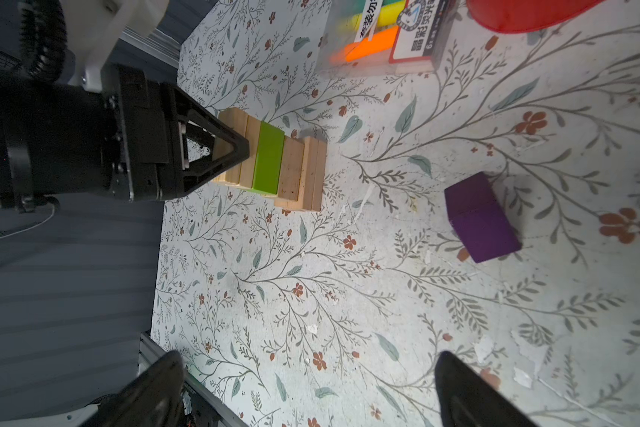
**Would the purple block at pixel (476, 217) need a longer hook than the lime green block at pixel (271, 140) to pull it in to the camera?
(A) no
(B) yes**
A

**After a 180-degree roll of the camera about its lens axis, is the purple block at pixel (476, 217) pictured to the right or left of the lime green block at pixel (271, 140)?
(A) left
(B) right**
A

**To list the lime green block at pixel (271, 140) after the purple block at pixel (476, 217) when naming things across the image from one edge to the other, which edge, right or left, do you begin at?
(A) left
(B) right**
B

